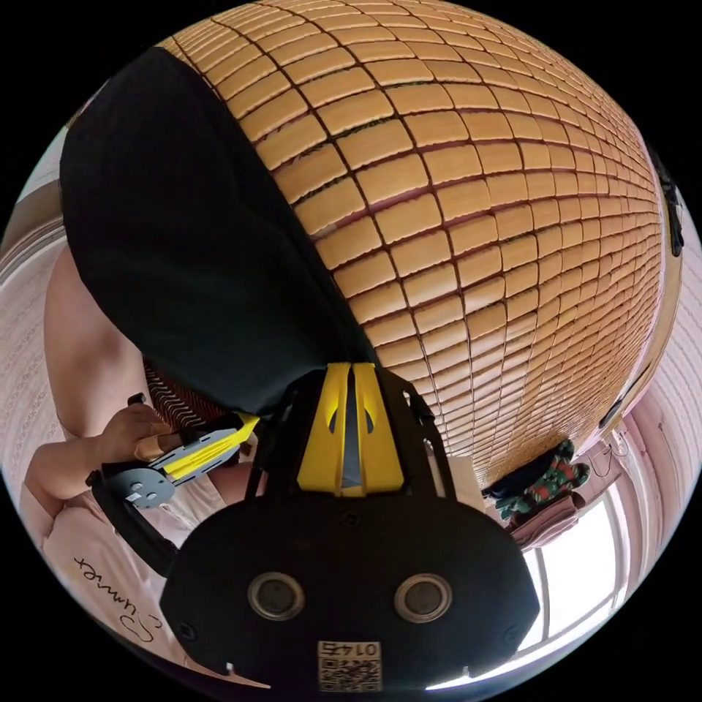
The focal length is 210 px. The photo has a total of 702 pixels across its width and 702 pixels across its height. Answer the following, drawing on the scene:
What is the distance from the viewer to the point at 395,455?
66 millimetres

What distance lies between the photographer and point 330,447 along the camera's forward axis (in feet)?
0.229

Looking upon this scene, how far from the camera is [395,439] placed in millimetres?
72

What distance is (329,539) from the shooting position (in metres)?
0.039

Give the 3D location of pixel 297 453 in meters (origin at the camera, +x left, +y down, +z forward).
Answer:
(0.019, 0.033, 0.067)

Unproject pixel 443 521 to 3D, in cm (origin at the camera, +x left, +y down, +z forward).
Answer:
(-2.4, 4.3, 4.1)

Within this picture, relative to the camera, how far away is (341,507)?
0.046m

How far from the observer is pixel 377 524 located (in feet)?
0.138

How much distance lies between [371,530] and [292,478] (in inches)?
1.17

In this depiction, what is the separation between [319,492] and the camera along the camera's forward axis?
0.185 ft

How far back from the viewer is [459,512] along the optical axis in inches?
1.70

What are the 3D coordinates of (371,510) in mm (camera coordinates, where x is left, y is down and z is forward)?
(-5, 40, 45)

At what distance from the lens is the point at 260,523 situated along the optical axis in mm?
41
